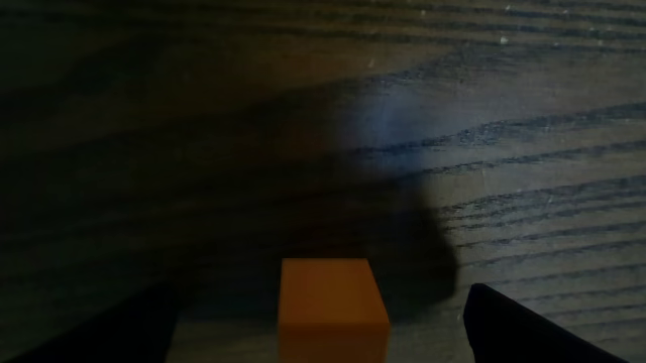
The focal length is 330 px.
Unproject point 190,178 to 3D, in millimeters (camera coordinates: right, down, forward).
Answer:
(-34, -1, 86)

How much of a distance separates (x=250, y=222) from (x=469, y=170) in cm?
6.3

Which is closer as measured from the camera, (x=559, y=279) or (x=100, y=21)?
(x=100, y=21)

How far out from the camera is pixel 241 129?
0.083 m

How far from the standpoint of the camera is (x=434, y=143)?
87 millimetres

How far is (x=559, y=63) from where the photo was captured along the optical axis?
0.082 metres

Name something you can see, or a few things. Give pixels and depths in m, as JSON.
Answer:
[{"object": "orange cube", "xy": [333, 309], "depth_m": 0.078}]

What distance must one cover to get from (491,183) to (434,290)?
38mm

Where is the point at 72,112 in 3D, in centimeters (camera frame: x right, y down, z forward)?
(-6.0, -1.7, 7.9)

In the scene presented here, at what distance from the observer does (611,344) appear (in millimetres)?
115

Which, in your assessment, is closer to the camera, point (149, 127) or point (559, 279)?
point (149, 127)

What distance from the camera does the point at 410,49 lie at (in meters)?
0.079

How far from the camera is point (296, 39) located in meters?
0.077

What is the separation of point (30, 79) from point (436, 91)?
9.8 centimetres

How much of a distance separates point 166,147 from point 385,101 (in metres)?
0.057

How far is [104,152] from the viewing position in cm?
8.3

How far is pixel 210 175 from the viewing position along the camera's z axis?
0.284 feet
